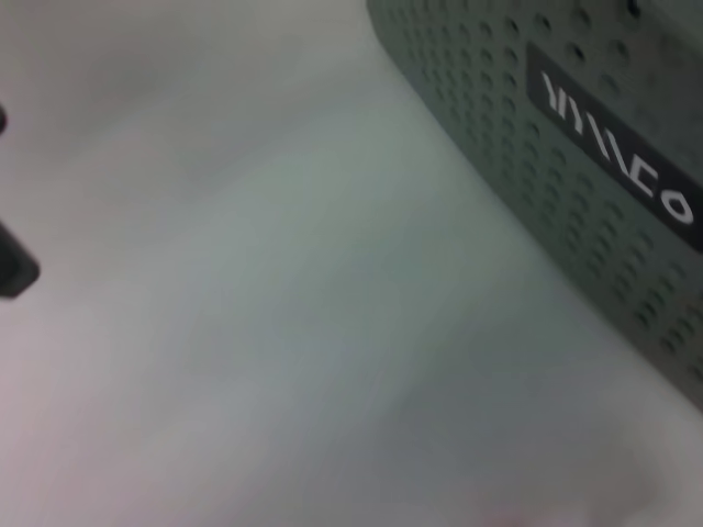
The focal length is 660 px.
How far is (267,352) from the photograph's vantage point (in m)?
0.26

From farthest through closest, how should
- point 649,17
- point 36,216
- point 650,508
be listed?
1. point 36,216
2. point 650,508
3. point 649,17

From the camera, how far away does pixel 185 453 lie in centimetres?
25.2

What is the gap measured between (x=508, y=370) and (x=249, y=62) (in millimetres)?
185

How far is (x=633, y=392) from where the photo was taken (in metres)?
0.23

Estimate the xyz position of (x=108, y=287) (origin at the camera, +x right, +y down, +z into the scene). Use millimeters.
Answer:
(-107, 8, 288)

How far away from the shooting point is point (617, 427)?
8.80 inches

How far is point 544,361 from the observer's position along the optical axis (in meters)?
0.24

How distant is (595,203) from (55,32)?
29.7 centimetres

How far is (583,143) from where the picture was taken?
0.15 metres

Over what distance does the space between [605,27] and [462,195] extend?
6.00 inches

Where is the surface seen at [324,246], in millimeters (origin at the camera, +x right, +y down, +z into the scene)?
(-14, -9, 272)

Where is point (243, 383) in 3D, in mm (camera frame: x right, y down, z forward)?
(-44, 45, 257)

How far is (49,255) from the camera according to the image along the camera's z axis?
30.0cm

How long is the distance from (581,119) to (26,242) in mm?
256

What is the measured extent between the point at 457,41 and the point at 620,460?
14.3cm

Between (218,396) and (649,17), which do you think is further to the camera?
(218,396)

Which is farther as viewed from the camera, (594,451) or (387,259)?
(387,259)

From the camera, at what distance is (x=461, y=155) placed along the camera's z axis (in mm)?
272

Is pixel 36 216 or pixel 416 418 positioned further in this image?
pixel 36 216

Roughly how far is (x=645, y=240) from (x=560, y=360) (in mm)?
85

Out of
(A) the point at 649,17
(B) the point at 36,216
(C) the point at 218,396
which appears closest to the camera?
(A) the point at 649,17

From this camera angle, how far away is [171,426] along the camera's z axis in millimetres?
257
